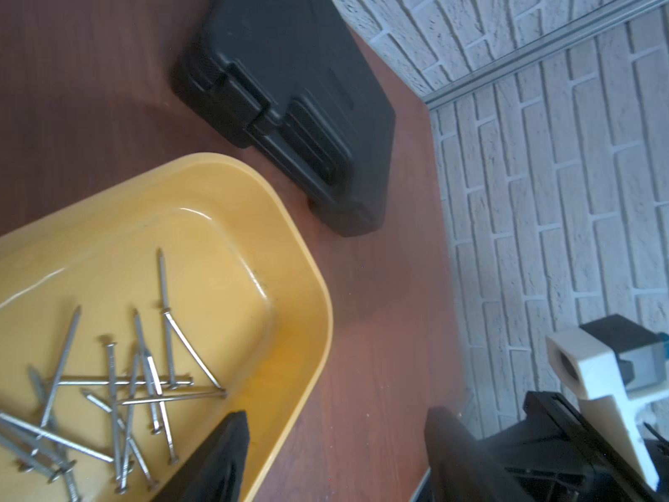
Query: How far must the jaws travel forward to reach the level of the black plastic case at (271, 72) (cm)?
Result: 18.3 centimeters forward.
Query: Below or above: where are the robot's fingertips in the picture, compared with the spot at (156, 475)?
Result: The robot's fingertips appear above the spot at (156, 475) in the picture.
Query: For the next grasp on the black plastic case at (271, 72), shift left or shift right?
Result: I'd say left.
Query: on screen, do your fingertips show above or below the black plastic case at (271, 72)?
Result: The fingertips appear below the black plastic case at (271, 72) in the photo.
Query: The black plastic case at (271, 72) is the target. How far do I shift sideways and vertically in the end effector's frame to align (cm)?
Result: Go 5.0 centimeters left and 11.0 centimeters up.
